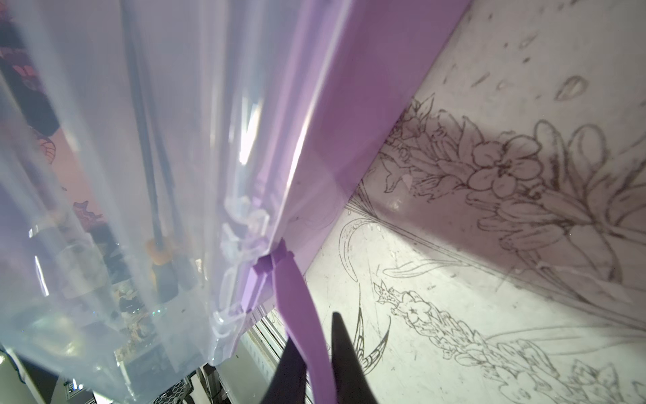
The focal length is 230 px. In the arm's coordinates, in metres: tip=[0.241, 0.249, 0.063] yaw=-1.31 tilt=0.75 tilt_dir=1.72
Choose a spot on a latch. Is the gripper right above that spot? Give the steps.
Latch: at (300, 315)
Spot straight below the gripper: (385, 261)
Offset right in the picture ≈ 0.005 m, after correcting for the viewing angle (in raw pixels, the point is left of the landing spot)
Offset up in the picture ≈ 0.022 m, after correcting for the viewing angle (in raw pixels, the point is below the landing spot)
Picture right, in the arm's axes = (cos(yaw), sin(yaw)) = (cos(-1.31), sin(-1.31)) = (0.258, -0.966)
Picture up, in the arm's axes = (-sin(yaw), cos(yaw)) = (0.966, 0.258)
Move = offset right * picture right + offset up * picture up = 0.005 * (0.258, -0.966) + 0.022 * (0.966, 0.258) = (0.023, 0.001) m
Goal = tip + move = (0.241, 0.249) + (0.023, 0.001) = (0.264, 0.250) m
Length of the move = sqrt(0.023^2 + 0.001^2) = 0.023 m
Lined up (within 0.02 m)? 0.023 >= 0.02, so no
